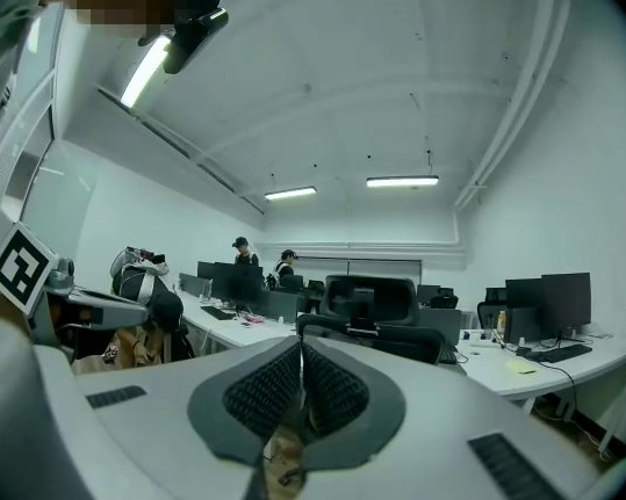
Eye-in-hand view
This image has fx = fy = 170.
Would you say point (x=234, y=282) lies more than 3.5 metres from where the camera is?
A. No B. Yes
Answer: A
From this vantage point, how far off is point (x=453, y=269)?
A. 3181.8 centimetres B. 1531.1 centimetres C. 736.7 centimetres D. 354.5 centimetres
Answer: D
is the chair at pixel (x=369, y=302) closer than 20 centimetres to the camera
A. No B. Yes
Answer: A
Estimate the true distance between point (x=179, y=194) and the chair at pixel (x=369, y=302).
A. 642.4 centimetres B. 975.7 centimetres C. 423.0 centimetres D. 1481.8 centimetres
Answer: C
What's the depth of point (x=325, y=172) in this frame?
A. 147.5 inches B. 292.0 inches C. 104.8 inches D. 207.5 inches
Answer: A
